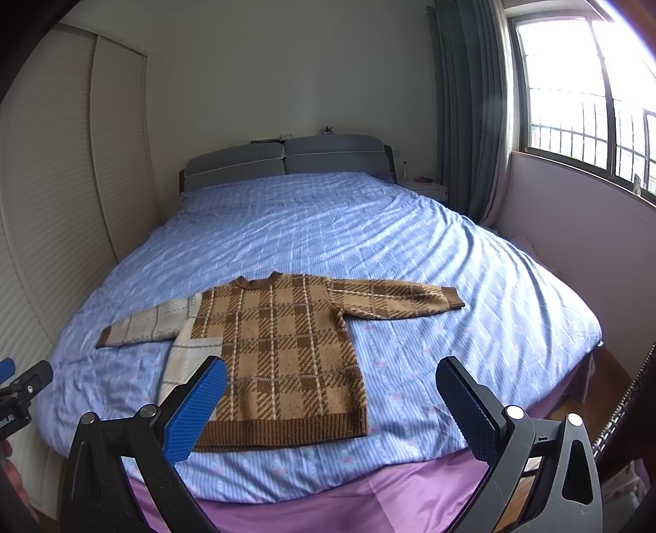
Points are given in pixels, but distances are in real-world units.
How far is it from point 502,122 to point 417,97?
1.132m

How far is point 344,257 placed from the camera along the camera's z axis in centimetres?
75.4

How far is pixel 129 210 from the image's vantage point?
62.02 inches

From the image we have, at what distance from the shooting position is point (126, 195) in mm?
1499

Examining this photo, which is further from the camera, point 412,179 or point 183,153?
point 412,179

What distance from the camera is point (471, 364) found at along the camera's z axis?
41.1 centimetres

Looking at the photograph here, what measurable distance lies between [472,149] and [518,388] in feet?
6.672

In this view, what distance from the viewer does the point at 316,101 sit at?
1919 mm

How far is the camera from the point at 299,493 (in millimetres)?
267

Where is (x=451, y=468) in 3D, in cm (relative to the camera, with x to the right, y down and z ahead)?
(18.7, 29.1, 28.3)

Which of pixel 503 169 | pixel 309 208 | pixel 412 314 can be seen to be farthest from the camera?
pixel 503 169

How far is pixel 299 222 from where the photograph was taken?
41.16 inches

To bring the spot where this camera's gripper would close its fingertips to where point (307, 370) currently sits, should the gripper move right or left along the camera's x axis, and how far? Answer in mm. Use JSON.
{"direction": "left", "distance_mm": 45}

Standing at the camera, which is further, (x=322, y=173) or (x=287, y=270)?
(x=322, y=173)

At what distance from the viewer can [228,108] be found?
5.899ft

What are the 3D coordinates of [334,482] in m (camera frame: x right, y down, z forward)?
(0.003, 0.283, 0.275)

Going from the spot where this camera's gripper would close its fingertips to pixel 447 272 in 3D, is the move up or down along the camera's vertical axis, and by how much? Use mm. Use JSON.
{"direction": "up", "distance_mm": 64}

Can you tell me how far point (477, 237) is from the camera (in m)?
0.843

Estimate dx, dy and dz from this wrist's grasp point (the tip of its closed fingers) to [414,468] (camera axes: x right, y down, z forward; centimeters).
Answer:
(12.1, 24.1, 15.8)

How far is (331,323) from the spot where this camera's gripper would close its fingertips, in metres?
0.387

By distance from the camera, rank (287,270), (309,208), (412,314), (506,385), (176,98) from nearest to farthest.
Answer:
1. (506,385)
2. (412,314)
3. (287,270)
4. (309,208)
5. (176,98)

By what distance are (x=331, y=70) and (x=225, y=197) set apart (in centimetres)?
161.7

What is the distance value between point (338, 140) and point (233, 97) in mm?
1099

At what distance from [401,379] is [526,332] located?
34.2 cm

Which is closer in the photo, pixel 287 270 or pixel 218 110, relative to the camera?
pixel 287 270

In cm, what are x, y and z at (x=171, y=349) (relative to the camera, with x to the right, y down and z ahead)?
(-34.2, 14.2, 44.9)

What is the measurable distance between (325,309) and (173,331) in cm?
36.0
